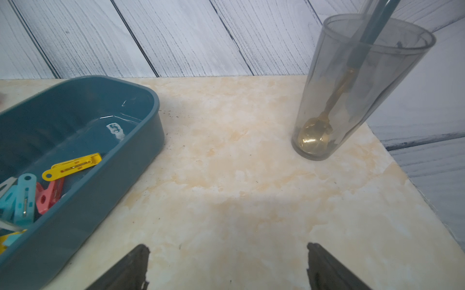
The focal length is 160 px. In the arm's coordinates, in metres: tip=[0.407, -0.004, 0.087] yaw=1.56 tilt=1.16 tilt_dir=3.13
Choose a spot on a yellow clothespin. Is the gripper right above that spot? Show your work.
Yellow clothespin: at (72, 165)
Spot straight below the gripper: (230, 265)
Gap right in the image ≈ -0.206 m
Gap up in the image ≈ 0.098 m
Image right, in the arm's axes = (cos(yaw), sin(yaw)) = (cos(1.56), sin(1.56)) = (0.011, 1.000)
Image up, in the arm's axes = (-sin(yaw), cos(yaw)) = (-1.000, 0.011)
Move = gap right × image right + gap up × image up = -0.206 × (0.011, 1.000) + 0.098 × (-1.000, 0.011) = (-0.100, -0.205) m
Target = tip + move = (0.407, -0.004) + (-0.100, -0.205) = (0.307, -0.209) m
Distance to move = √((-0.100)² + (-0.205)²) = 0.228 m
Lined up (within 0.02 m)? 0.228 ≥ 0.02, so no
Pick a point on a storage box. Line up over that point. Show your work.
Storage box: at (113, 180)
Spot straight below the gripper: (230, 265)
Gap right in the image ≈ -0.123 m
Gap up in the image ≈ 0.064 m
Image right, in the arm's axes = (cos(yaw), sin(yaw)) = (cos(1.56), sin(1.56)) = (0.011, 1.000)
Image up, in the arm's axes = (-sin(yaw), cos(yaw)) = (-1.000, 0.011)
Move = gap right × image right + gap up × image up = -0.123 × (0.011, 1.000) + 0.064 × (-1.000, 0.011) = (-0.065, -0.122) m
Target = tip + move = (0.407, -0.004) + (-0.065, -0.122) = (0.342, -0.126) m
Distance to move = √((-0.065)² + (-0.122)²) = 0.138 m
Lined up before the move (within 0.02 m)? 0.138 ≥ 0.02, so no
